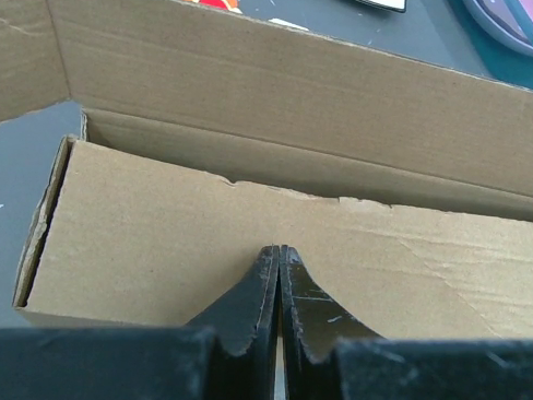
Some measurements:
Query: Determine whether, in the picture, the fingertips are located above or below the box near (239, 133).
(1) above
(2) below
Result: (2)
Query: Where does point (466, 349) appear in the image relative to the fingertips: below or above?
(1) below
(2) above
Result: (1)
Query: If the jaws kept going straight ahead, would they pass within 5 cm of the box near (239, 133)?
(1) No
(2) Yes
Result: (2)
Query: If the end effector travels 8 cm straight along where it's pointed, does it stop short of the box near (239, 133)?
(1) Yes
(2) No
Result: (2)
